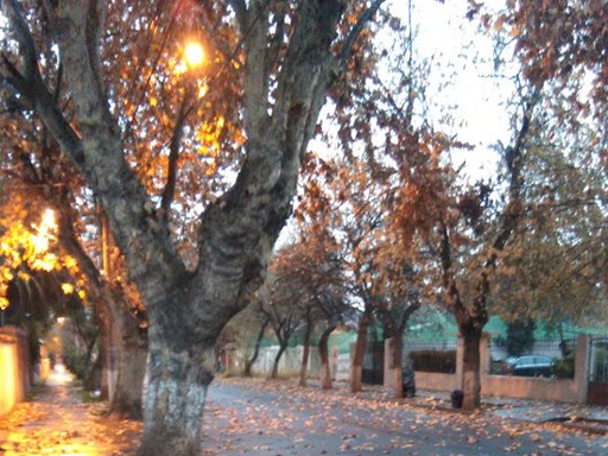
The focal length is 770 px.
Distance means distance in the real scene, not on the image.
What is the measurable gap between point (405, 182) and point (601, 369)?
1354 centimetres

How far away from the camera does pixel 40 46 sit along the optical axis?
12.7 m

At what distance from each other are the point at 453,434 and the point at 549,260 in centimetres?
459

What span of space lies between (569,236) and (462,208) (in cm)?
380

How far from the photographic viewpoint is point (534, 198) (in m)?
16.2

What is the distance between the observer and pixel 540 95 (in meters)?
15.3

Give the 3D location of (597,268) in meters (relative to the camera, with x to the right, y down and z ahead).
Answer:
(6.35, 0.89, 16.73)

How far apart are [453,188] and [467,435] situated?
4.91 meters

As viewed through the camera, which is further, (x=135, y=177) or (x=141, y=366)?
(x=141, y=366)

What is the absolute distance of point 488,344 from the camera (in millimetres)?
27406

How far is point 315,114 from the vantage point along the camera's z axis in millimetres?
8549

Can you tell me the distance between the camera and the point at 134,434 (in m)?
14.2

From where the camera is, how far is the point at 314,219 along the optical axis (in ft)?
40.7

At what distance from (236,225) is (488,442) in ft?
26.8

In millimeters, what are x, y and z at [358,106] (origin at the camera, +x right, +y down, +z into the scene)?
(796, -1795, 11372)

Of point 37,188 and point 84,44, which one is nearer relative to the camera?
point 84,44

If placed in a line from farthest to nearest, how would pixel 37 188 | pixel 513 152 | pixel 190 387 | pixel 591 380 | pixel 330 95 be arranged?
pixel 591 380, pixel 513 152, pixel 37 188, pixel 330 95, pixel 190 387

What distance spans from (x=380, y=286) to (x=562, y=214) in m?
5.75

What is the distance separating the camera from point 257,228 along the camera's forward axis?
778 centimetres

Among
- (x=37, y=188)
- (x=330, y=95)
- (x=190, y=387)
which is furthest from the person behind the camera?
(x=37, y=188)

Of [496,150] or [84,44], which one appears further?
[496,150]

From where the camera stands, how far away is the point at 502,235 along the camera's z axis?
17957mm

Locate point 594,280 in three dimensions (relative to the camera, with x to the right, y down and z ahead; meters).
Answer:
(6.47, 1.18, 17.26)
